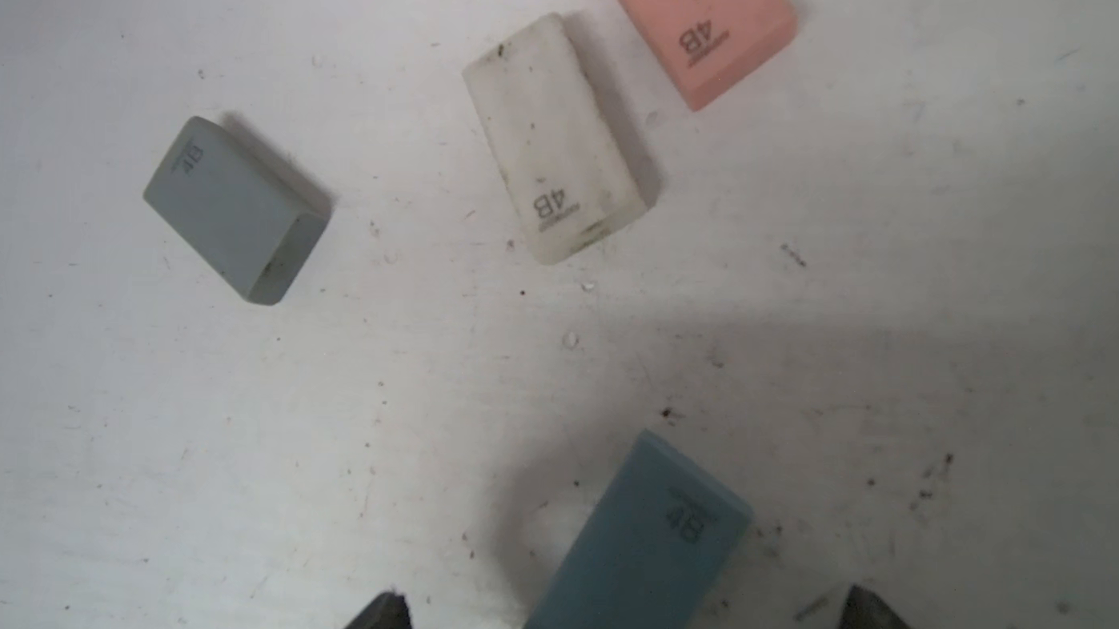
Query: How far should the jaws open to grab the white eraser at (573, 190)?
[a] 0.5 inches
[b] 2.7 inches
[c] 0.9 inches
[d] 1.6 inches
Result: c
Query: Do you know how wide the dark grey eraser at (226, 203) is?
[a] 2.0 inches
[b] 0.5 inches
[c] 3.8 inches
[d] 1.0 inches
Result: d
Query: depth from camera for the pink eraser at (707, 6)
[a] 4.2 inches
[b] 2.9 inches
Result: a
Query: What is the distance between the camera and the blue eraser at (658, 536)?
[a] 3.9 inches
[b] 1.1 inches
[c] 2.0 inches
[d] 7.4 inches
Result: a
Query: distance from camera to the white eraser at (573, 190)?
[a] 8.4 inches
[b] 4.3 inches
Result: b
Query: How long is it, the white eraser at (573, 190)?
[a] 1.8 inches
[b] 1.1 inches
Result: a
